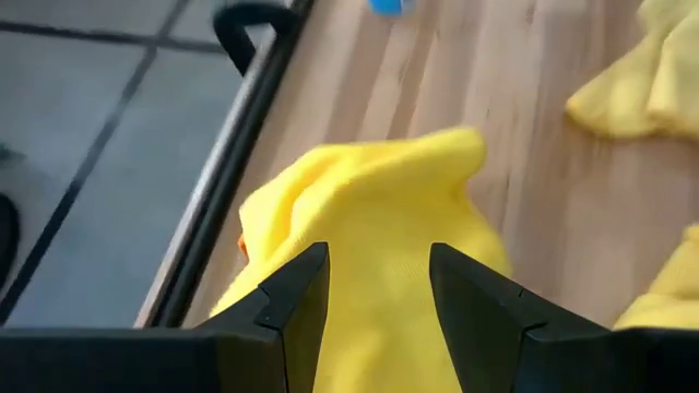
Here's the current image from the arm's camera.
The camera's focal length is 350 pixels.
Operator: Measure the surface at column 643, row 133 to the surface at column 554, row 217, straight line. Tell me briefly.
Robot: Straight line: 0.3ft.
Operator: Tell me by how much the surface at column 51, row 27 is farther from the camera than the surface at column 152, row 314. Answer in a sentence.
Robot: Depth difference is 5.7ft.
Operator: Can you tell me whether the surface at column 554, row 217 or the surface at column 221, row 124 is closer to the camera? Reply in plain English.
Robot: The surface at column 554, row 217, by the look of it.
Operator: How far away from the viewer does the surface at column 214, row 100 sit? Tell me briefly.
Robot: About 5.2ft from the camera.
Operator: What's the depth to the surface at column 79, row 282? Tell me briefly.
Robot: 4.5ft or so.
